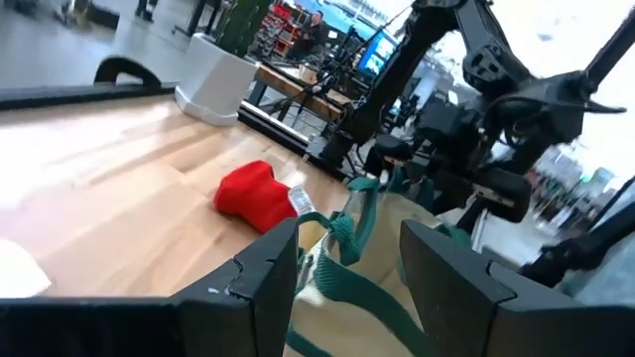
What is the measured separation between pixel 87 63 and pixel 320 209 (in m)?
3.103

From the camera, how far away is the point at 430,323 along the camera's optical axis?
0.269 feet

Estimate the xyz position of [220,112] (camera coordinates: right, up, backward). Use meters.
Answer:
(-0.200, 0.139, -0.649)

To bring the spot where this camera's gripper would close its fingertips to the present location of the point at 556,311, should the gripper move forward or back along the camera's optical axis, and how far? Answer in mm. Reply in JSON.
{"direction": "back", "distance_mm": 66}

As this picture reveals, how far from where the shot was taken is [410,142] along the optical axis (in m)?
0.419

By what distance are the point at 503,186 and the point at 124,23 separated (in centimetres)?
500.7

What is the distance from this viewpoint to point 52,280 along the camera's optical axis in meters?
0.233

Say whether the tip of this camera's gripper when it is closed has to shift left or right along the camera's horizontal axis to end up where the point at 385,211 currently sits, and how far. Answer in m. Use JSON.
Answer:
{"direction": "right", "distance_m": 0.055}

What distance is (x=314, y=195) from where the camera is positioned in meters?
0.610

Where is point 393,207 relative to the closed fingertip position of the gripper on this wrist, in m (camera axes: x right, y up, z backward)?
(0.064, -0.007, -0.212)

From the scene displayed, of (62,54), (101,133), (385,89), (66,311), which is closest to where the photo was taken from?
(66,311)

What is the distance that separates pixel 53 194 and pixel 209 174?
202 mm

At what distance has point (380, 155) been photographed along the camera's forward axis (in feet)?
1.451

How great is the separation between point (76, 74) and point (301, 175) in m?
2.680

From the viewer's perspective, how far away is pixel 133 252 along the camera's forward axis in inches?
11.42

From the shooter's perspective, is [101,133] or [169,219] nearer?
[169,219]

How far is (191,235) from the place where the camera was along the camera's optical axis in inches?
13.72

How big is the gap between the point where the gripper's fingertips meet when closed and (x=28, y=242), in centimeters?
27.6

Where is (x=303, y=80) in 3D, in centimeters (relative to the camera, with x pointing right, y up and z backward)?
(-10.0, 61.5, -196.5)

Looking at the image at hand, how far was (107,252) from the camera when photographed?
276 mm

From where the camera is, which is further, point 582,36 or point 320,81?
point 582,36

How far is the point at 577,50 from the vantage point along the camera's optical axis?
3497 millimetres

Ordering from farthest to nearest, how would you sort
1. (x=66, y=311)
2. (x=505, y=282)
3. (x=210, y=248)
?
1. (x=210, y=248)
2. (x=505, y=282)
3. (x=66, y=311)

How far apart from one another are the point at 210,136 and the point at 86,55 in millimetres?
3101

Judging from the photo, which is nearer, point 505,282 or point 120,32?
point 505,282

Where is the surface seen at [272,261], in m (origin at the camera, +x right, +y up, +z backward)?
(-0.011, -0.018, -0.073)

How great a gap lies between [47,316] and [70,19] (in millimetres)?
4507
